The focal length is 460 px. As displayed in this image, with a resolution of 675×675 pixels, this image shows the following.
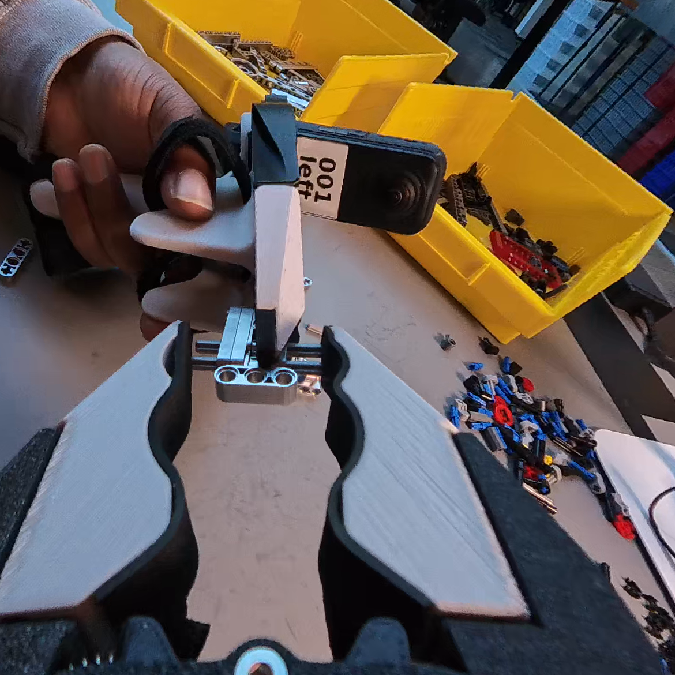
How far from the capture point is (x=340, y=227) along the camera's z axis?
0.418m

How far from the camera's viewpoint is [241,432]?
0.751 ft

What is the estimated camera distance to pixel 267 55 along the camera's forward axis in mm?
571

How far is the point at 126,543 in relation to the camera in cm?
6.4

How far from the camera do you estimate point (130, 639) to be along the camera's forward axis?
0.051m

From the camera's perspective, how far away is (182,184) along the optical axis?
6.32 inches

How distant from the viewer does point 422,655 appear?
6.5 cm

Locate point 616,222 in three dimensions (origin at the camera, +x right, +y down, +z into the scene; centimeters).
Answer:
(30.0, -12.2, 59.6)

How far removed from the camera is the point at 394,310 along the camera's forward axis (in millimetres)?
377

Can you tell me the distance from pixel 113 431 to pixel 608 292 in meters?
0.663

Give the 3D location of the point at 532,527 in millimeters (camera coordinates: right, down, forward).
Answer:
(30, 31, 78)

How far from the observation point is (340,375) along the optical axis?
11.4cm

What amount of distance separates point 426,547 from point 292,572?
0.486ft

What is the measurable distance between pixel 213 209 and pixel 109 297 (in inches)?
4.09

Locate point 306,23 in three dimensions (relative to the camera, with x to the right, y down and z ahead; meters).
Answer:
(-0.048, -0.384, 0.616)
